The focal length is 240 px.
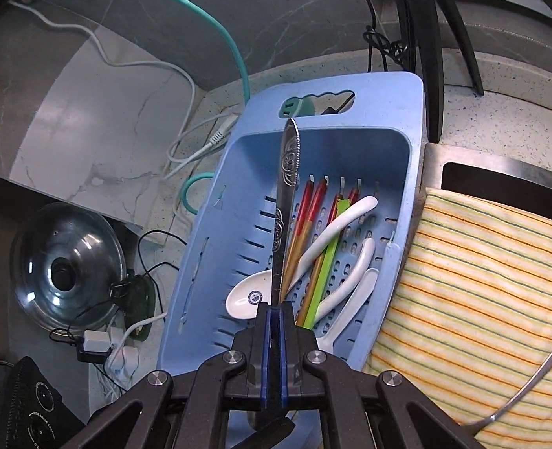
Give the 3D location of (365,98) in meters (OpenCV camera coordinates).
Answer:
(0.068, -0.097, 0.159)

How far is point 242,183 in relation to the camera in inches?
9.94

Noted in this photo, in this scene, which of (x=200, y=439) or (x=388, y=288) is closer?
(x=200, y=439)

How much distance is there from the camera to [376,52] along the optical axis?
21.2 cm

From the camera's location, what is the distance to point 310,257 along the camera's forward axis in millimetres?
207

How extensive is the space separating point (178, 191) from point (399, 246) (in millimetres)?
394

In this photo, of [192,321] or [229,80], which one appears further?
[229,80]

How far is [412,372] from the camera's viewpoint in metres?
0.122

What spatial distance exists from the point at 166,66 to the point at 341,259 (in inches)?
17.35

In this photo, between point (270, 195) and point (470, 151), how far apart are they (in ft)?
0.734

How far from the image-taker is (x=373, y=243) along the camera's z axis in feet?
0.627

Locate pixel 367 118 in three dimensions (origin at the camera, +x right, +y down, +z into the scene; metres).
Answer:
(0.064, -0.076, 0.152)

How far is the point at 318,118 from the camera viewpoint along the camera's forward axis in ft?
0.587

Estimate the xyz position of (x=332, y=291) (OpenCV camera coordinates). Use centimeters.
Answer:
(4.7, 5.5, 19.2)

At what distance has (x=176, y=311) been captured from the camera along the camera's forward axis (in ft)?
0.701

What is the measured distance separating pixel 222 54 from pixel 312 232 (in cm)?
31.5

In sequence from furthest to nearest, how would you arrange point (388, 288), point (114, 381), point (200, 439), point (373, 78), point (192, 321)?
point (114, 381) → point (192, 321) → point (373, 78) → point (388, 288) → point (200, 439)

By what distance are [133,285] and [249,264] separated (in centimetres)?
31.9

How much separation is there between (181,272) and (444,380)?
23.8 cm

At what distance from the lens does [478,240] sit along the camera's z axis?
0.124 metres

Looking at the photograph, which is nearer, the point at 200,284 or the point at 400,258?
the point at 400,258

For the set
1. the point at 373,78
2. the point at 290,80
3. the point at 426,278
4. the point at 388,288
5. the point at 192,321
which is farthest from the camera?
the point at 290,80

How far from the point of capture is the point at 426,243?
14.5 cm
